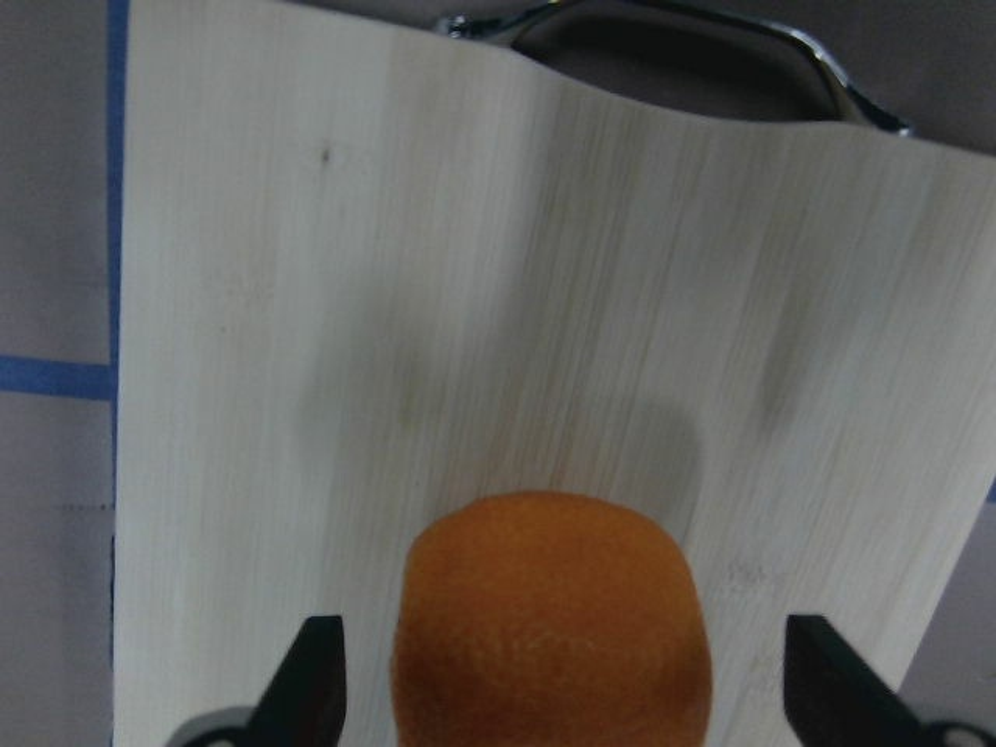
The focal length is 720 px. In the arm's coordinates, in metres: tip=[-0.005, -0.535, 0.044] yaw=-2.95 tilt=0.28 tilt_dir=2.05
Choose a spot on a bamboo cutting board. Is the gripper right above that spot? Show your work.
Bamboo cutting board: pixel (438, 273)
Spot straight below the gripper: (538, 549)
Offset right in the picture ≈ -0.024 m
Offset up in the picture ≈ 0.076 m
Picture right, in the arm's axes = (cos(yaw), sin(yaw)) = (cos(-2.95), sin(-2.95)) = (-0.982, -0.190)
Picture up, in the arm's axes = (-sin(yaw), cos(yaw)) = (0.190, -0.982)
Move = offset right · picture right + offset up · picture up = -0.024 · (-0.982, -0.190) + 0.076 · (0.190, -0.982) = (0.038, -0.070) m
Goal = tip + move = (-0.005, -0.535) + (0.038, -0.070) = (0.033, -0.605) m
Length of the move = √(0.038² + (-0.070)²) = 0.080 m
Lined up (within 0.02 m)? 0.080 ≥ 0.02, so no
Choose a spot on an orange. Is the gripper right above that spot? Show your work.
Orange: pixel (551, 631)
Spot straight below the gripper: (538, 549)
Offset right in the picture ≈ -0.006 m
Offset up in the picture ≈ 0.018 m (measured in the arm's xy plane; from this camera angle, the point appears below the landing spot)
Picture right, in the arm's axes = (cos(yaw), sin(yaw)) = (cos(-2.95), sin(-2.95)) = (-0.982, -0.190)
Picture up, in the arm's axes = (-sin(yaw), cos(yaw)) = (0.190, -0.982)
Move = offset right · picture right + offset up · picture up = -0.006 · (-0.982, -0.190) + 0.018 · (0.190, -0.982) = (0.009, -0.017) m
Goal = tip + move = (-0.005, -0.535) + (0.009, -0.017) = (0.004, -0.552) m
Length of the move = √(0.009² + (-0.017)²) = 0.019 m
Lined up (within 0.02 m)? 0.019 < 0.02, so yes
